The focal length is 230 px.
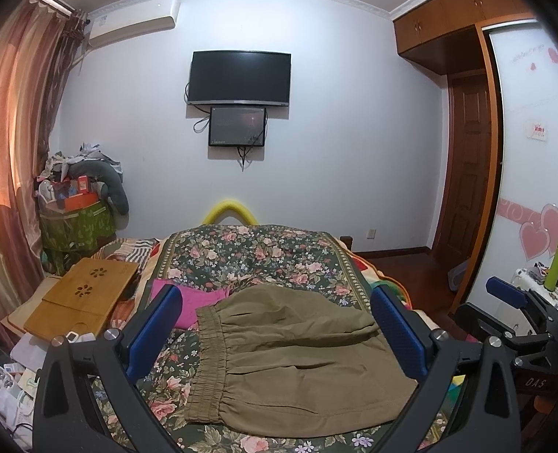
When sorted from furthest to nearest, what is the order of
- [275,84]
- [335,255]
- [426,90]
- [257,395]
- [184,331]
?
[426,90]
[275,84]
[335,255]
[184,331]
[257,395]

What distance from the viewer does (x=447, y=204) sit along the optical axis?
6.122ft

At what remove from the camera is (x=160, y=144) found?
144.4cm

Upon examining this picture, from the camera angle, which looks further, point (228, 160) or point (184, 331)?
point (228, 160)

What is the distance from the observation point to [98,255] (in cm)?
89.0

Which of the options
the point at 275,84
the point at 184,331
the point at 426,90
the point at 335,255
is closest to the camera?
the point at 184,331

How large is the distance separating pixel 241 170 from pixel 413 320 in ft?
5.389

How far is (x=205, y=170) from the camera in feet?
5.153

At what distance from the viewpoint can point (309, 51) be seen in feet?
4.530

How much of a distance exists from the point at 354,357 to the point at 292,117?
62.60 inches

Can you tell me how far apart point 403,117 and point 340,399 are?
219.1 cm

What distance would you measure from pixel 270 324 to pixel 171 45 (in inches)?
76.58

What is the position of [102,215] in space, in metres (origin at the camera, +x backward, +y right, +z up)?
(-1.302, -1.311, 0.072)

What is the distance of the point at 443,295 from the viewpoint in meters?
1.433

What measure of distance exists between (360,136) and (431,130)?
3.041ft

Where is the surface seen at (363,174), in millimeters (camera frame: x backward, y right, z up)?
(-1797, 723, 445)

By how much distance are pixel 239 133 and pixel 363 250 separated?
4.951 feet

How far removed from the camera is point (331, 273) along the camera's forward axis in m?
0.748

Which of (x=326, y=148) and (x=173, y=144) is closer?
(x=173, y=144)

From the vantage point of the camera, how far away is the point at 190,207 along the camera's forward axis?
1638 mm

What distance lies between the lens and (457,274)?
142.3cm

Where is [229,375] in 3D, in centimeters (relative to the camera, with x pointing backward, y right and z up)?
(-29.1, -7.6, -23.4)
